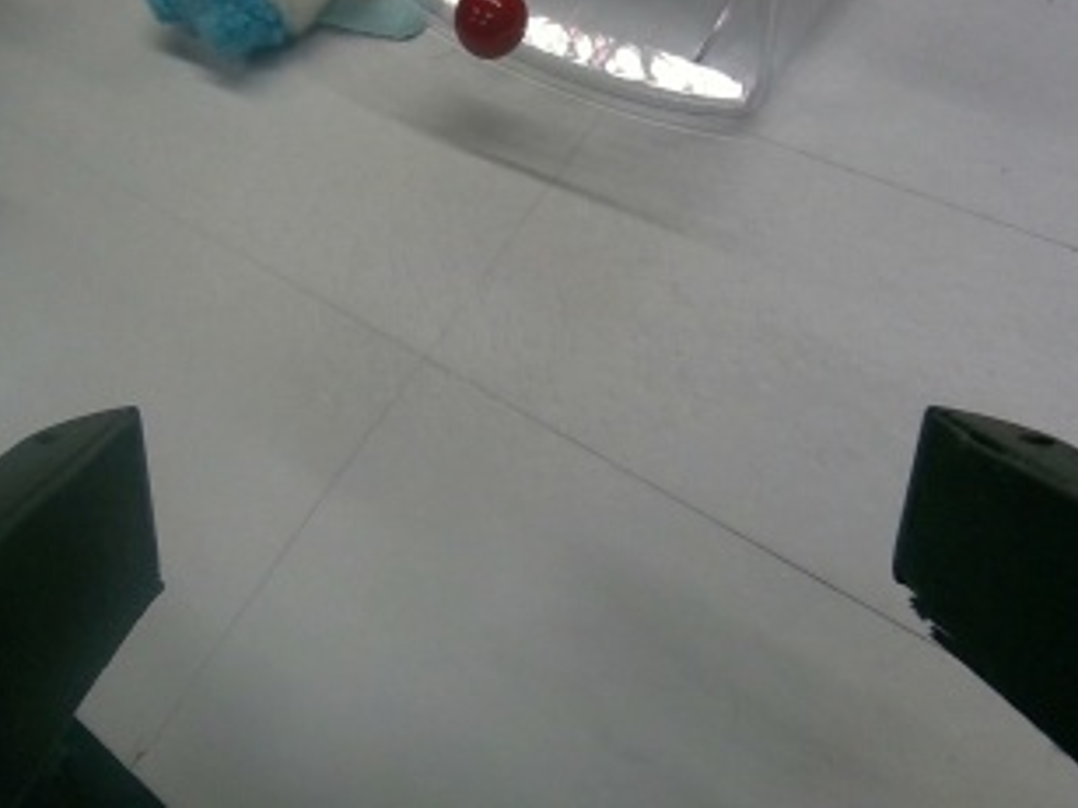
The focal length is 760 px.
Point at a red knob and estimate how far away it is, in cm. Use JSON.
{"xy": [491, 19], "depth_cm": 17.6}
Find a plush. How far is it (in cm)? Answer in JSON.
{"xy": [239, 5], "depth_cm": 21.2}
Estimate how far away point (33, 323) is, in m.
0.21
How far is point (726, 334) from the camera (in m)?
0.17
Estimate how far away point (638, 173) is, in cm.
19.3
